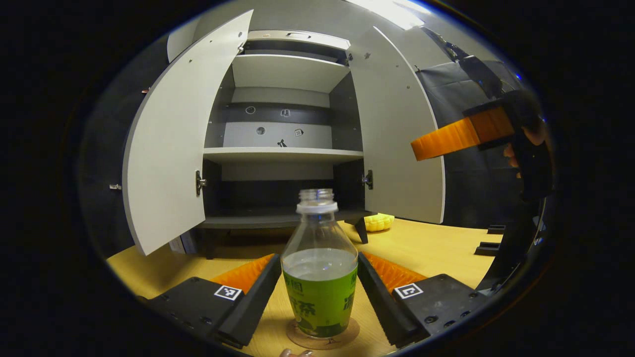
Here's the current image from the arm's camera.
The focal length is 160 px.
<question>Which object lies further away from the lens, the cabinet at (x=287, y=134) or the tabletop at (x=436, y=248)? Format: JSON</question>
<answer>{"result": "cabinet"}</answer>
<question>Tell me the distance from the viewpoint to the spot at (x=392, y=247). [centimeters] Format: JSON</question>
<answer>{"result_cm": 42.5}</answer>
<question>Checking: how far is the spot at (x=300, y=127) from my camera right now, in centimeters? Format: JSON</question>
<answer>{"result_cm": 68.7}</answer>
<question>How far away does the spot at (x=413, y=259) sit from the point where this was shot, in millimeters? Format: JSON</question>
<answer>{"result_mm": 325}</answer>
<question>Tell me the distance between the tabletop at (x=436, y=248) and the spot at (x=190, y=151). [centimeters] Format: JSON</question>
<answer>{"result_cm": 72.7}</answer>
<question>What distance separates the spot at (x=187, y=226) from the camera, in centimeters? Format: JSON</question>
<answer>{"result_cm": 22.3}</answer>
